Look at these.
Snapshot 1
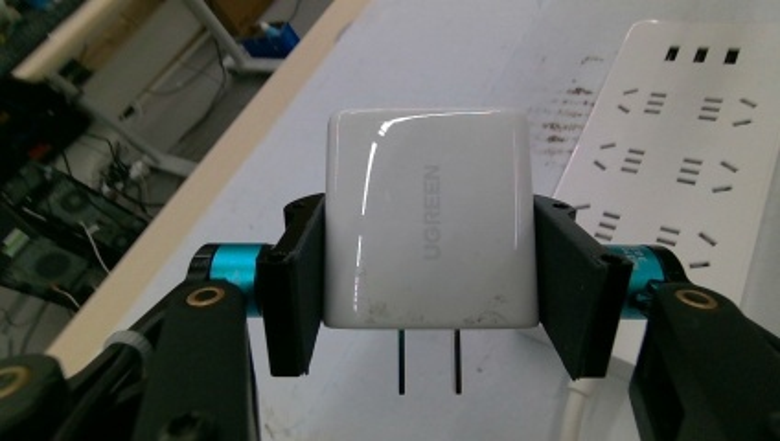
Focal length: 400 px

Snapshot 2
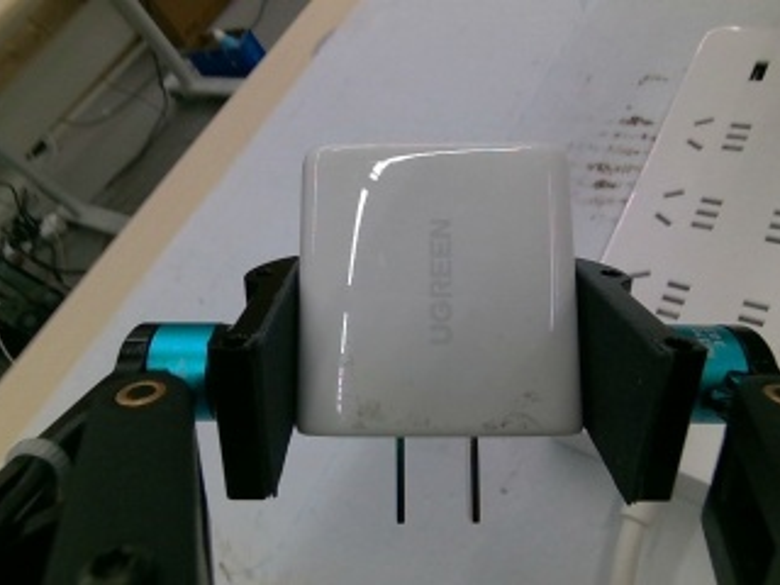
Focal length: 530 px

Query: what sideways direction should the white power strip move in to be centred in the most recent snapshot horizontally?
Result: left
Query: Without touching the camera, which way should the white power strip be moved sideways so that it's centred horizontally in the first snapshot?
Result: left
